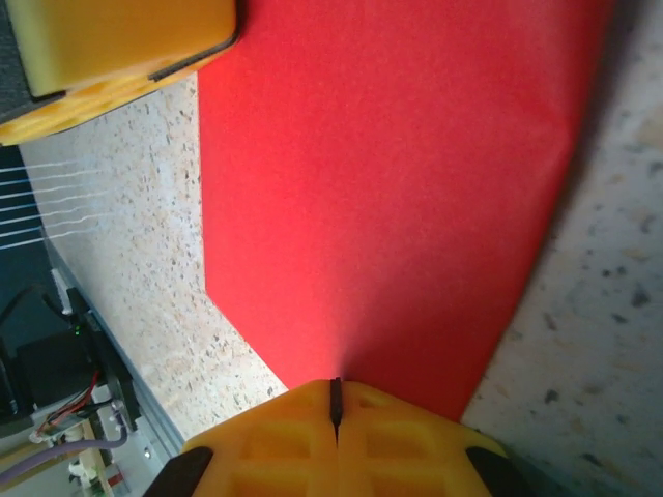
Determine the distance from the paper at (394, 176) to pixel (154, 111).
Roughly 10.5 cm in a straight line.

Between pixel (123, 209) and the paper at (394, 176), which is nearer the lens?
The paper at (394, 176) is nearer.

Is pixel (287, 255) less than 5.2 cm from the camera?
no

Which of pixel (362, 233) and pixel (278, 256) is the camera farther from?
Pixel (278, 256).

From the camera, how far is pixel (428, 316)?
It's roughly 6.8 cm from the lens.

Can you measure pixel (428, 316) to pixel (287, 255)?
My estimate is 4.0 cm.

